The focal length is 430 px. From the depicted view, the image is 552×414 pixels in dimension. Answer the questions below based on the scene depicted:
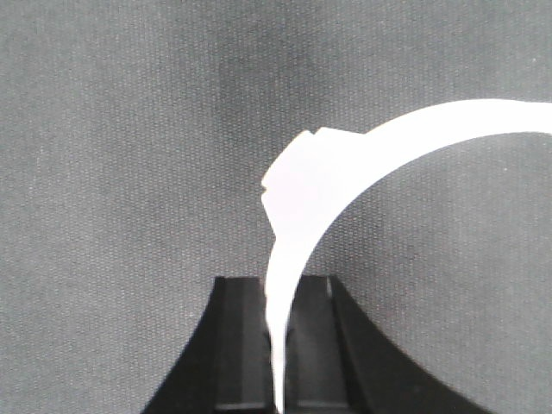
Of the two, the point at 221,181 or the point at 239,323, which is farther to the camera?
the point at 221,181

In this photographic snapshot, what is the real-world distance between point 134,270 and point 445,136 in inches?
6.45

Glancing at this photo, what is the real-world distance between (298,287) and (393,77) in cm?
13.8

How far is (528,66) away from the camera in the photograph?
0.657 feet

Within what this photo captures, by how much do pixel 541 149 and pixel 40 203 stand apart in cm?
25.1

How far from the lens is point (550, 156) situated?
202 millimetres

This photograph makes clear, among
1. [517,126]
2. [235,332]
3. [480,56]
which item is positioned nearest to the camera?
[235,332]

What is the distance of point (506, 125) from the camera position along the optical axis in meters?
0.16

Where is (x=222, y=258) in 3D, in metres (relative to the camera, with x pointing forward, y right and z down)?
(0.219, -0.027, 0.034)

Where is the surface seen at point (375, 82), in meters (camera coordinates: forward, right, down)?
(0.207, 0.049, -0.054)

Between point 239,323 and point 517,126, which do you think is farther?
point 517,126

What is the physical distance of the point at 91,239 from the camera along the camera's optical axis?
22.5 cm

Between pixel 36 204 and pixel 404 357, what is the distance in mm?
211

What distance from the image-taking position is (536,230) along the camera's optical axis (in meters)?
0.20

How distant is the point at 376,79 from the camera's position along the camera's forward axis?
20.7cm

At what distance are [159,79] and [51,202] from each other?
86mm

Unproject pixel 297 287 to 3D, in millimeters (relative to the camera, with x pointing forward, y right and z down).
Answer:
(106, 5, 23)

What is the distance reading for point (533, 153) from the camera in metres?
0.20

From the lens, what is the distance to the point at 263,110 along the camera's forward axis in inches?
8.39

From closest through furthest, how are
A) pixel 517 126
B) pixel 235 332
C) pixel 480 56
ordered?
pixel 235 332
pixel 517 126
pixel 480 56

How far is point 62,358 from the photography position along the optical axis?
23.0cm

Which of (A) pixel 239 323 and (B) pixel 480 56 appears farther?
(B) pixel 480 56
